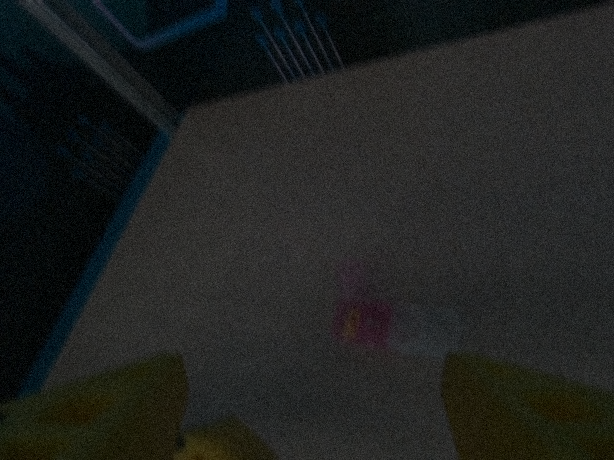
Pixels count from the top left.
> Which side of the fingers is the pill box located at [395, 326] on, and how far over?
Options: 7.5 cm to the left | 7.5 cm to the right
7.5 cm to the right
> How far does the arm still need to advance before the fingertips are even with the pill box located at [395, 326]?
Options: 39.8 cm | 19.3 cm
19.3 cm
